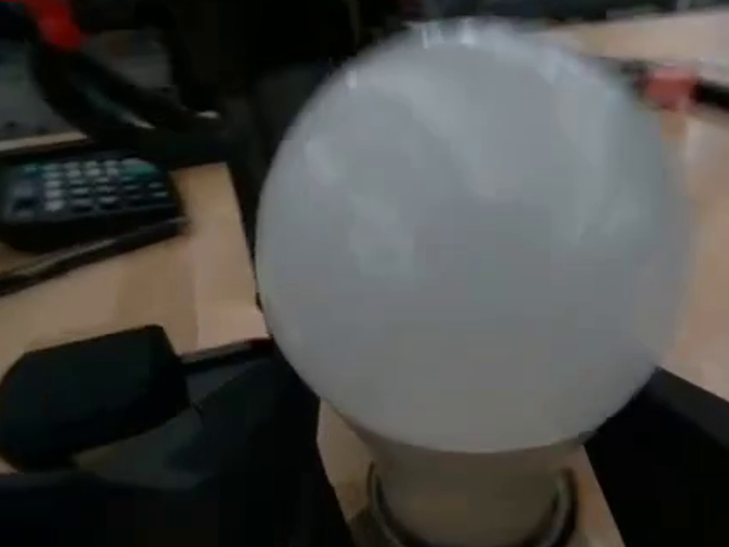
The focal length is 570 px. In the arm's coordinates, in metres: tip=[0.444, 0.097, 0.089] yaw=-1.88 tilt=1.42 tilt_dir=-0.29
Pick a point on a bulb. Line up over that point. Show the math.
Bulb: pixel (475, 225)
Spot straight below the gripper: below the image
Gap right in the image ≈ 0.003 m
Gap up in the image ≈ -0.032 m (as if seen from straight overhead; perspective puts the point's pixel above the landing spot)
Image right, in the arm's axes = (cos(yaw), sin(yaw)) = (cos(-1.88), sin(-1.88)) = (-0.304, -0.953)
Image up, in the arm's axes = (-sin(yaw), cos(yaw)) = (0.953, -0.304)
Move = gap right × image right + gap up × image up = 0.003 × (-0.304, -0.953) + (-0.032) × (0.953, -0.304) = (-0.031, 0.007) m
Target = tip + move = (0.444, 0.097) + (-0.031, 0.007) = (0.413, 0.104) m
Length of the move = √((-0.031)² + 0.007²) = 0.032 m
Already lined up (within 0.02 m)? 0.032 ≥ 0.02, so no
